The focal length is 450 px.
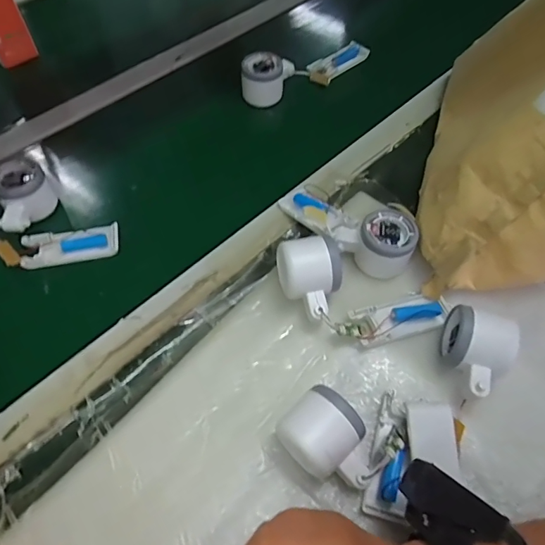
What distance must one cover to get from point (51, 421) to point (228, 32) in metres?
0.65

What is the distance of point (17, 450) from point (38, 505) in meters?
0.05

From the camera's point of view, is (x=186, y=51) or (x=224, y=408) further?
(x=186, y=51)

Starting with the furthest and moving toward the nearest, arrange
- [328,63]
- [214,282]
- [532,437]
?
[328,63] > [532,437] > [214,282]

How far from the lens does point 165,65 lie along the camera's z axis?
0.69 metres

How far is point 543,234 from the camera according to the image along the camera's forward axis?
1.375ft

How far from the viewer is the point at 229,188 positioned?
730 mm

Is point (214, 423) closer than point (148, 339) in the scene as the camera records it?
Yes

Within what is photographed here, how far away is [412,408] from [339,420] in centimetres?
7.2

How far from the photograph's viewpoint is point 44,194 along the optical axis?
53.0cm

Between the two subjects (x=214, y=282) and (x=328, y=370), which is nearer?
(x=328, y=370)

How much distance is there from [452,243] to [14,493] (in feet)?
1.47

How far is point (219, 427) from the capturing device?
405 millimetres

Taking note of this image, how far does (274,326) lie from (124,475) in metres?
0.19

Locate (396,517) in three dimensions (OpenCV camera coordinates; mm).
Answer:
(98, 195, 359)

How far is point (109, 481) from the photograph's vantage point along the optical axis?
0.38 meters

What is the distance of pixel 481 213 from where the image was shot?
429 mm

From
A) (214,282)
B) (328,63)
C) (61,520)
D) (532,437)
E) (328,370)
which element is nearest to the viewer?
(61,520)

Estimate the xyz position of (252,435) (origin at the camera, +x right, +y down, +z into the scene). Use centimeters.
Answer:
(-1.8, 14.5, 40.1)

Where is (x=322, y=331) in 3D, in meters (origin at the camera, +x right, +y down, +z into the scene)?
(0.049, 0.059, 0.445)

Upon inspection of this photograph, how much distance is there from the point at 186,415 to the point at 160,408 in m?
0.03

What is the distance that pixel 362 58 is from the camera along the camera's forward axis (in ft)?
2.32

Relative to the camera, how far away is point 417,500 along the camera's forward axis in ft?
1.01
